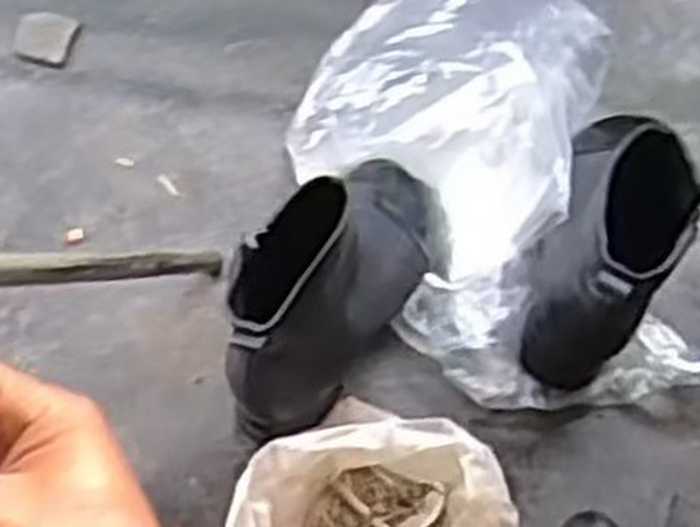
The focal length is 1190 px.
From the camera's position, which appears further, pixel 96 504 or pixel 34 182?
pixel 34 182

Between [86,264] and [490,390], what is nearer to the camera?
[86,264]

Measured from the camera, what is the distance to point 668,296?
84.2 cm

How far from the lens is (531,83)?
2.487ft

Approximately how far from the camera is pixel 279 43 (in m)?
0.881

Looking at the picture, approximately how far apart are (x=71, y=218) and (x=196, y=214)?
0.086 metres

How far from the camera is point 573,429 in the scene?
79.3 centimetres

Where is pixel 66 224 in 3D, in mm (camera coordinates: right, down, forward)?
(-194, -26, 798)

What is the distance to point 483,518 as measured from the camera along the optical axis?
26.26 inches

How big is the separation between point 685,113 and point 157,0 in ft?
1.301

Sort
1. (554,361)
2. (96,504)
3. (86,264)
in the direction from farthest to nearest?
(554,361) → (86,264) → (96,504)

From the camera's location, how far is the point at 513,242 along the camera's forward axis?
2.604ft

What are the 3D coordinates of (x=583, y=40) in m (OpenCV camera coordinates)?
(0.157, -0.152, 0.834)

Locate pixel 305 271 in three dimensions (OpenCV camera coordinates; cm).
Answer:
(-2.5, 0.4, 64.7)

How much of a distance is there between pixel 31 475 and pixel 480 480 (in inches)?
14.41

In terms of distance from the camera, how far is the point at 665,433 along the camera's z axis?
2.629ft

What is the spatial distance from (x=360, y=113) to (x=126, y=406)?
9.54 inches

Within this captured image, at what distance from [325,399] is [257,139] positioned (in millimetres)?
214

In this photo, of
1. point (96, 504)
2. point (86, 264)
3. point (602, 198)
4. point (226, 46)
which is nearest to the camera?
point (96, 504)

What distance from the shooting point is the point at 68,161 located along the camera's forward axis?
0.815 metres

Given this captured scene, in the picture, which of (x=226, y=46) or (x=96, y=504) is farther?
(x=226, y=46)

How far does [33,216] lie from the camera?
0.797m

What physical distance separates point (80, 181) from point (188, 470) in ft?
0.710
